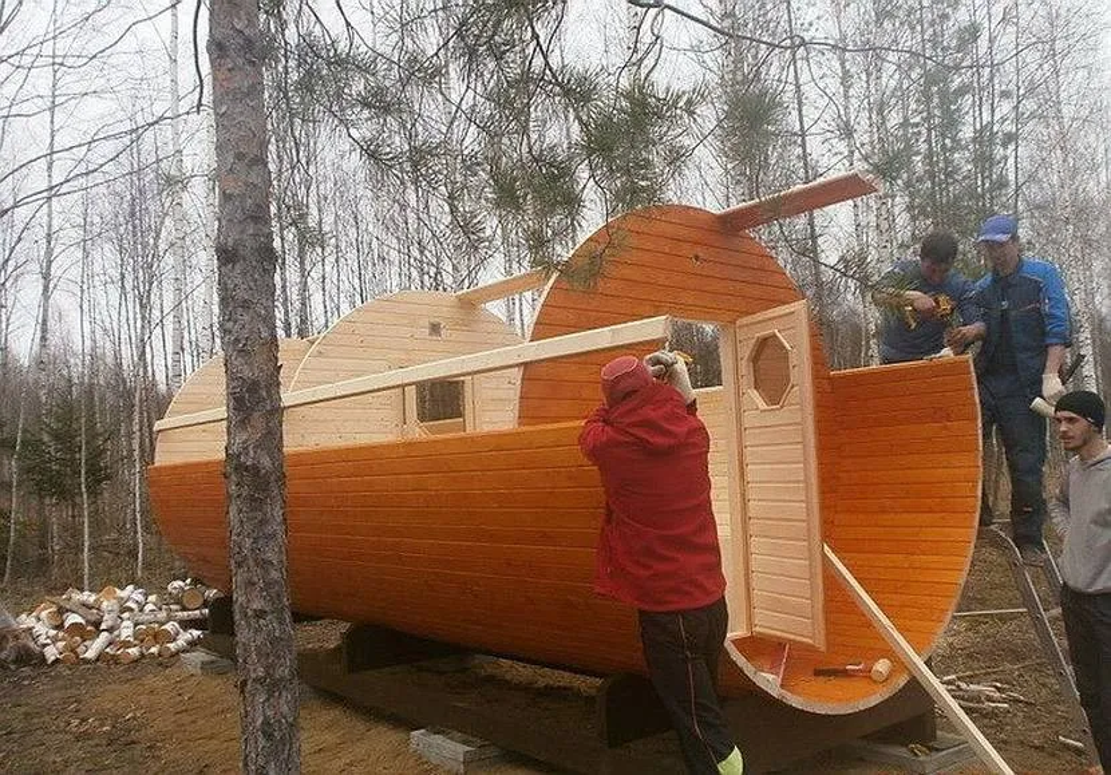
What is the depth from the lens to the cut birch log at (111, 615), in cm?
1008.6
